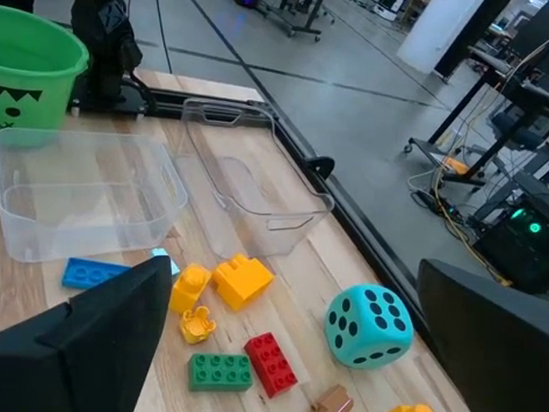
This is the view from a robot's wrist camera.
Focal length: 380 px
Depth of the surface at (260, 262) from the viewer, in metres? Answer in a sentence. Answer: From the lens, the surface at (260, 262) is about 0.51 m away.
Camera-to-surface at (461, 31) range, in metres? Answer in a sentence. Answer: Along the camera's viewing axis, the surface at (461, 31) is 5.70 m out.
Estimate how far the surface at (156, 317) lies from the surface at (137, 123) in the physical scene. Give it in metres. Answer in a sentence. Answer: The surface at (137, 123) and the surface at (156, 317) are 0.64 m apart.
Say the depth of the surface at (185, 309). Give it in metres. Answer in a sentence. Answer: The estimated depth of the surface at (185, 309) from the camera is 0.43 m.
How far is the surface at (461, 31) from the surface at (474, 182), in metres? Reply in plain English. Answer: Straight-line distance, the surface at (461, 31) to the surface at (474, 182): 3.27 m.
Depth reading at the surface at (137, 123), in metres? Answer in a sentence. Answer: Judging by eye, the surface at (137, 123) is 0.67 m from the camera.
